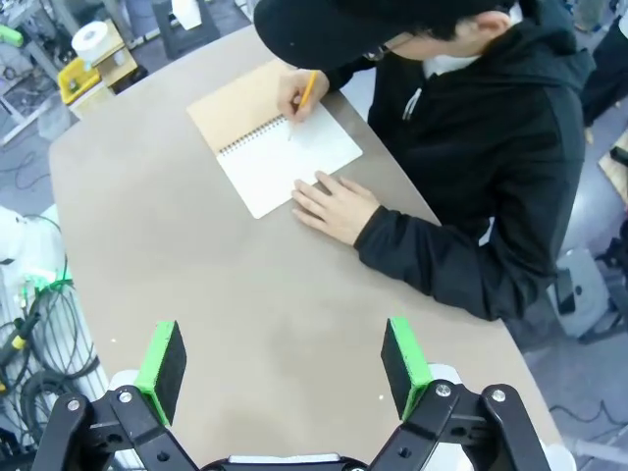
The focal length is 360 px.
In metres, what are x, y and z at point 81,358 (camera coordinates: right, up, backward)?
(-0.505, -0.248, -0.628)

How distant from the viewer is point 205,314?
512mm

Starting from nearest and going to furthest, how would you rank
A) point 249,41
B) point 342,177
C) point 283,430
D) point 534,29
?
point 534,29, point 283,430, point 342,177, point 249,41

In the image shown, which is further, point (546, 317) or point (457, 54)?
point (546, 317)

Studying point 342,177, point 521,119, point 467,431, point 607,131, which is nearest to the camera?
point 467,431

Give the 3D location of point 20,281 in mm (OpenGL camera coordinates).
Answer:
(-653, -82, -592)

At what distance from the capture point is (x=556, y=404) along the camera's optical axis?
121.8cm

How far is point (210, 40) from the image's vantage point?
5.981 ft

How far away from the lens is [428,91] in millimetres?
451

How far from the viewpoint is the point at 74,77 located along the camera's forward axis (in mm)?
1594

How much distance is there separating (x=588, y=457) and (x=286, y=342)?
5.729 ft

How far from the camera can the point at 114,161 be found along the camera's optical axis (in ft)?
1.97

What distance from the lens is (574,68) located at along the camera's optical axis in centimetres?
30.2

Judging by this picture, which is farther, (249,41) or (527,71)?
(249,41)

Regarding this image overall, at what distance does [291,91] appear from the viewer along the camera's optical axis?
0.55 m

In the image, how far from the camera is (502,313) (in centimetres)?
46.2

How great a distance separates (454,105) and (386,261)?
0.767ft

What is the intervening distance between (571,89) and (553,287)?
34.90 inches

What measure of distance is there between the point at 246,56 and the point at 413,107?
0.38 meters

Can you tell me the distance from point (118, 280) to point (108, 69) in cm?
169.7

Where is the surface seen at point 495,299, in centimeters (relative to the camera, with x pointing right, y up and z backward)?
(25.1, -7.8, -45.1)

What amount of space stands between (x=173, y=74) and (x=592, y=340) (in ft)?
6.00

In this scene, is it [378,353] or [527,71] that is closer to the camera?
[527,71]
